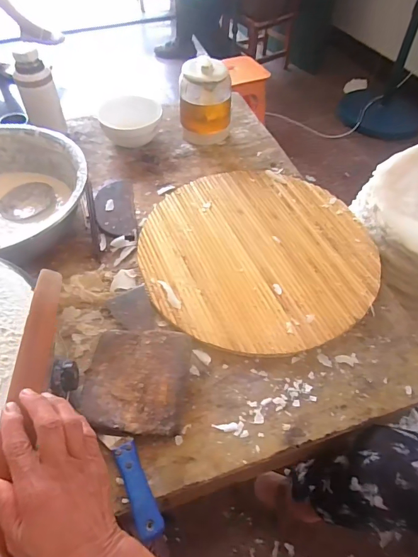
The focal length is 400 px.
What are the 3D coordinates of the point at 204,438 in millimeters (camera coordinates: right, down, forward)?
(-6, 220, 548)

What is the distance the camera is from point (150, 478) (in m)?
0.509

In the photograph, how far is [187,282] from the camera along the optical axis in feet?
2.320

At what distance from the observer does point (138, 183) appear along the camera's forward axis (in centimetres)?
89.8

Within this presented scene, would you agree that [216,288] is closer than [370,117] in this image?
Yes

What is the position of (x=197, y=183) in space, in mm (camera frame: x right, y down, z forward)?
(-24, -208, 872)

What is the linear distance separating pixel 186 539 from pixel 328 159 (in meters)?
1.519

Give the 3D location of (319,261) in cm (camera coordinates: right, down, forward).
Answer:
(20.4, -3.2, 73.7)

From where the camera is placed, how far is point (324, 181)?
1661 millimetres

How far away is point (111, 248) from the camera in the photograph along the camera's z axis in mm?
763

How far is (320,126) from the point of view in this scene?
2.058 m

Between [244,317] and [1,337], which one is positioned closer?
[1,337]

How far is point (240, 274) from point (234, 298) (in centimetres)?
5.3

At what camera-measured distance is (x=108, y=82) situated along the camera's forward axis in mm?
2421

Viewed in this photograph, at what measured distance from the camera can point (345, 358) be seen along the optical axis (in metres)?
0.635

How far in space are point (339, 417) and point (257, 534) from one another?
47.8 cm

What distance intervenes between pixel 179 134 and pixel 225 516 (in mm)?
914

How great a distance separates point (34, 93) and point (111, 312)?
0.582 meters

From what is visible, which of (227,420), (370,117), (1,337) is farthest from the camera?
(370,117)

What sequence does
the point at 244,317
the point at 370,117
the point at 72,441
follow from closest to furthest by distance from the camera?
1. the point at 72,441
2. the point at 244,317
3. the point at 370,117

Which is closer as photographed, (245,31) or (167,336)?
(167,336)

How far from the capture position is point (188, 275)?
716 millimetres

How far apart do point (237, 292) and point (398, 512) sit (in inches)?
15.18
